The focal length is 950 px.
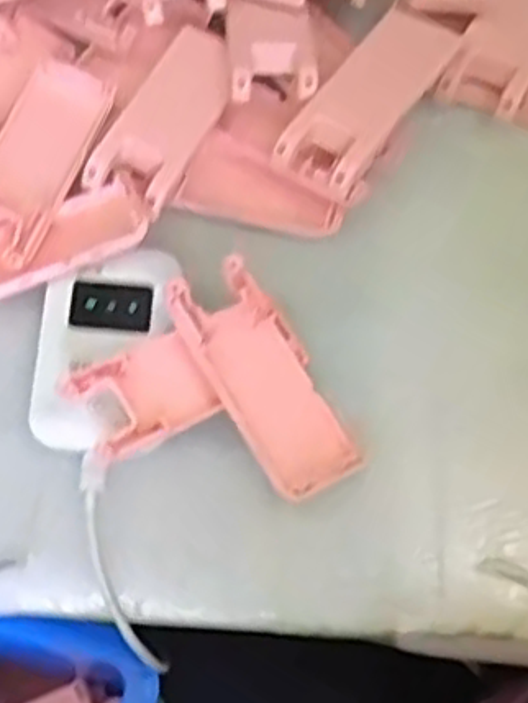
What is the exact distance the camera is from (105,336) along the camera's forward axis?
1.304ft

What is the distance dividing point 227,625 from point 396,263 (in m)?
0.178

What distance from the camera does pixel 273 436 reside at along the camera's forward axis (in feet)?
1.266

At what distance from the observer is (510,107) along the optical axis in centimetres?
46.9

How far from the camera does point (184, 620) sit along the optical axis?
0.371 metres

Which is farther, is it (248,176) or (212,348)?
(248,176)

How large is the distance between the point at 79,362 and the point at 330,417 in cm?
10.7

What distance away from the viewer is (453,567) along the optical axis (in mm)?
379

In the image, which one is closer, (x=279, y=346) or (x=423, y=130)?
(x=279, y=346)

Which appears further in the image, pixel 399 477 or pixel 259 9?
pixel 259 9

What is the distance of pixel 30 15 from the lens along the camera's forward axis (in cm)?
47.3

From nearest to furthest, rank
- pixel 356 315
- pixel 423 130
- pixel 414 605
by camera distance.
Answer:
pixel 414 605
pixel 356 315
pixel 423 130

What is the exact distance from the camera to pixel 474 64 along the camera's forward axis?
1.560ft

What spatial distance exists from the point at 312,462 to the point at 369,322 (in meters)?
0.072

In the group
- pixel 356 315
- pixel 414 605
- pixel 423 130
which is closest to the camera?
pixel 414 605

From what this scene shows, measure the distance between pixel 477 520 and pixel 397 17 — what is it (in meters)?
0.237

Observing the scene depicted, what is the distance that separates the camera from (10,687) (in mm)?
506

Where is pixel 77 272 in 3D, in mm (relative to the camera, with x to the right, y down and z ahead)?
(-80, -33, 412)

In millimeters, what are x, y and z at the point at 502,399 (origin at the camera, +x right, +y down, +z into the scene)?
(99, 21, 409)

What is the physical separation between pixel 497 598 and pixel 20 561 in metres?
0.192

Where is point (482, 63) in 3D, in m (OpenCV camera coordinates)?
(0.100, -0.130, 0.476)

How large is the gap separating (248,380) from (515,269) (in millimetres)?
142

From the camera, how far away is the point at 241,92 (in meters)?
0.442
